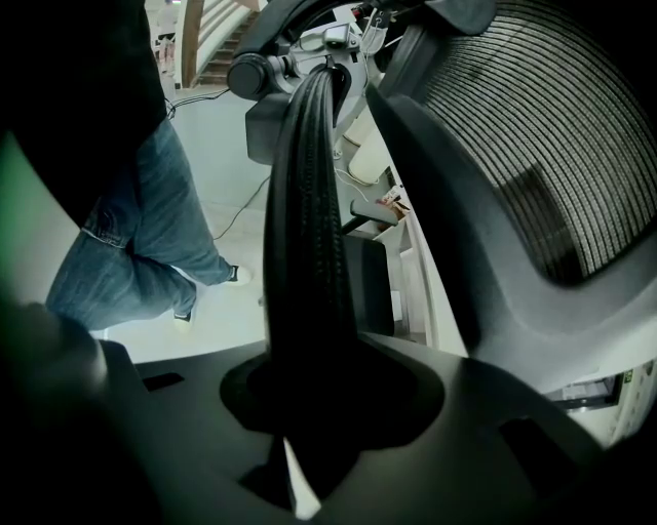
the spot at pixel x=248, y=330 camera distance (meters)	0.845
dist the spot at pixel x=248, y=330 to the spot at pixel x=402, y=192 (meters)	1.422
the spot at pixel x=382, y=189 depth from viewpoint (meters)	1.270
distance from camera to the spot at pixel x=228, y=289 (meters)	0.866
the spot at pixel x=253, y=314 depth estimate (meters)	0.885
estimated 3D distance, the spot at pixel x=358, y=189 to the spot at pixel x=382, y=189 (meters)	0.262
